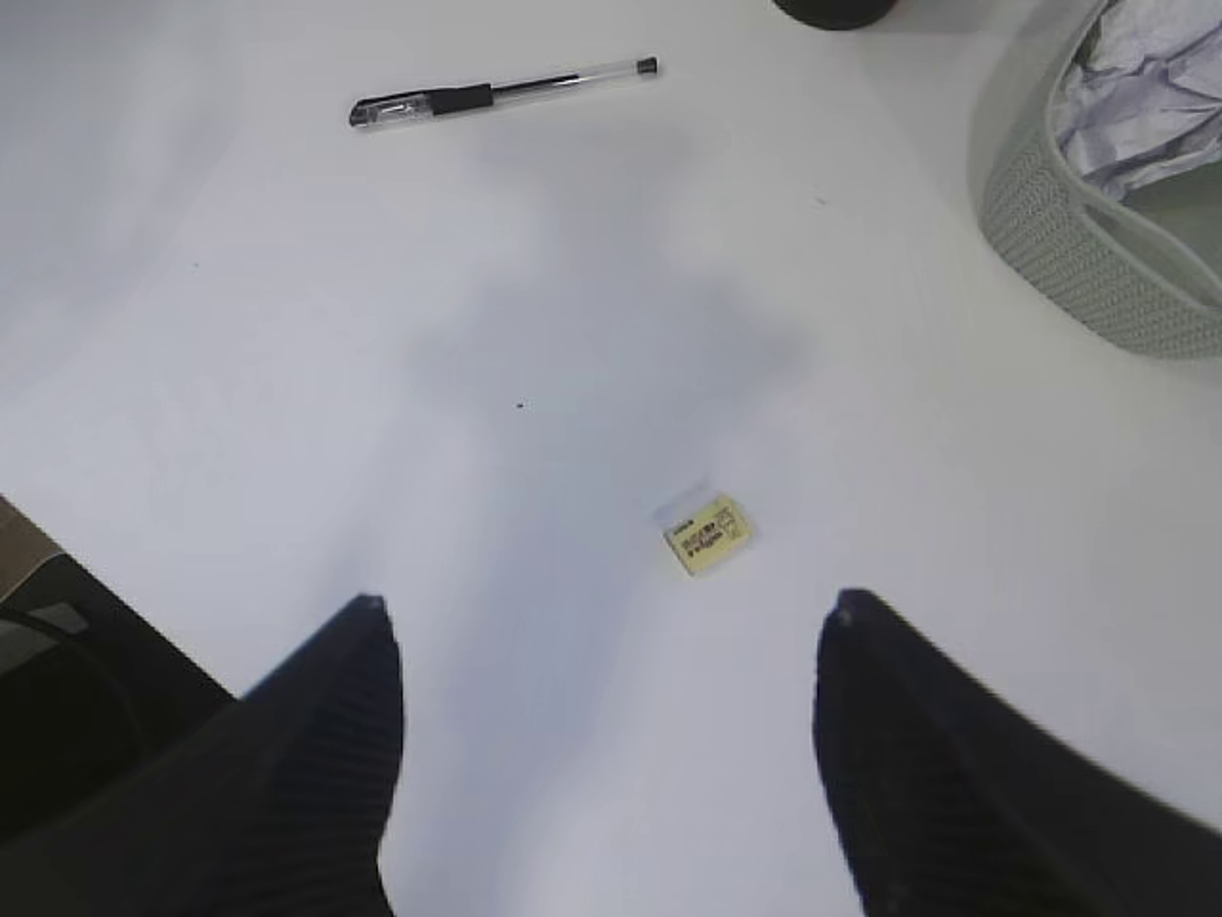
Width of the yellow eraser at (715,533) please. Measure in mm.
Best guess: 23 millimeters.
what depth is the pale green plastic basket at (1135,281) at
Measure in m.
The depth is 0.386 meters.
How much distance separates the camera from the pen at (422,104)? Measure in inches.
About 17.7 inches from the camera.
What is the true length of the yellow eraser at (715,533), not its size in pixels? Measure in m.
Best guess, 0.034 meters.
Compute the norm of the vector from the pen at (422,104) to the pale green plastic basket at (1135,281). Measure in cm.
I get 32.5 centimeters.
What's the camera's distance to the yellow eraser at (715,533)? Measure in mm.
The depth is 410 millimeters.
